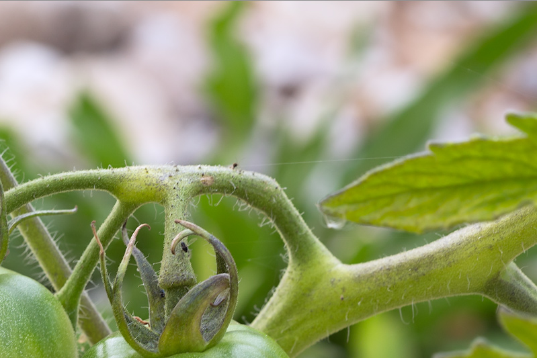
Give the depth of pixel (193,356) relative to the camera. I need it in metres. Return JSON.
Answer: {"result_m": 0.260}
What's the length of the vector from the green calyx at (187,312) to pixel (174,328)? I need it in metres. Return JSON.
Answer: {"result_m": 0.005}
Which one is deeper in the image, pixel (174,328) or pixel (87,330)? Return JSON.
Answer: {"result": "pixel (87,330)"}
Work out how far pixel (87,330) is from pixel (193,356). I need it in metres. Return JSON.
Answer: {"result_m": 0.059}
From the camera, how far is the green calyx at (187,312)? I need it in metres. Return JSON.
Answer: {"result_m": 0.257}
